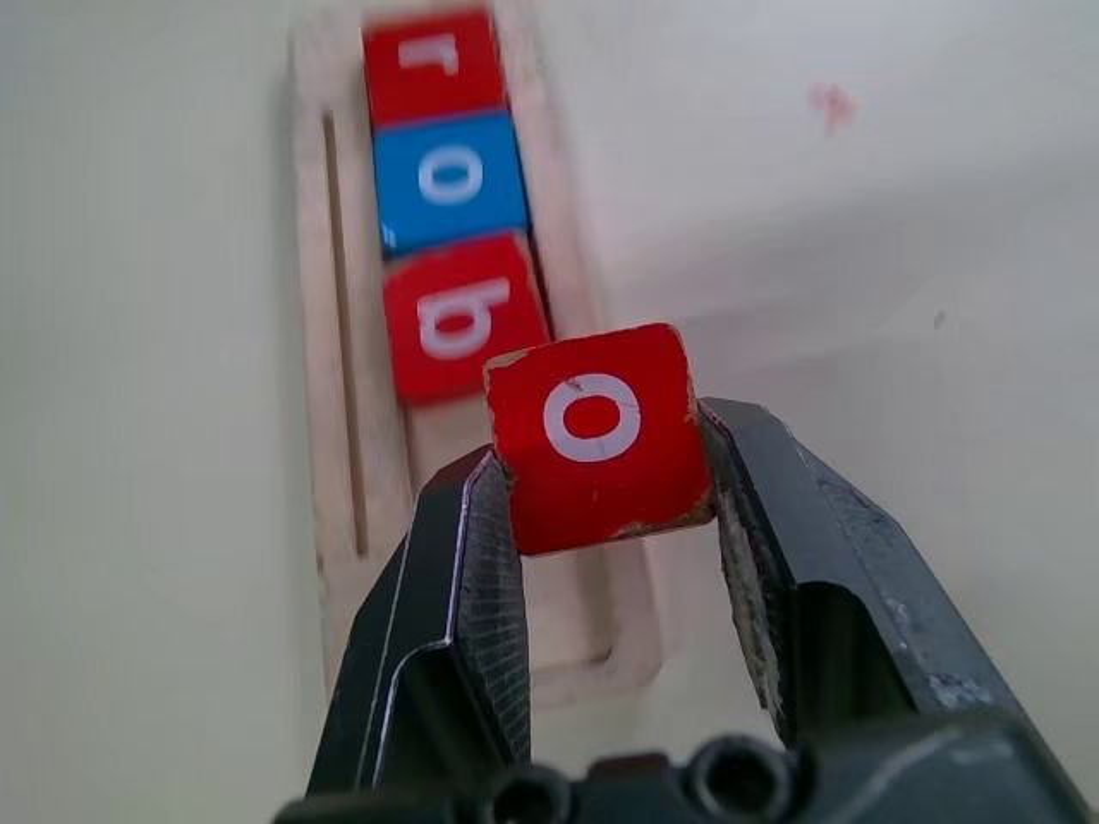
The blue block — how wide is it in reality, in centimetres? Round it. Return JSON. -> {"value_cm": 3}
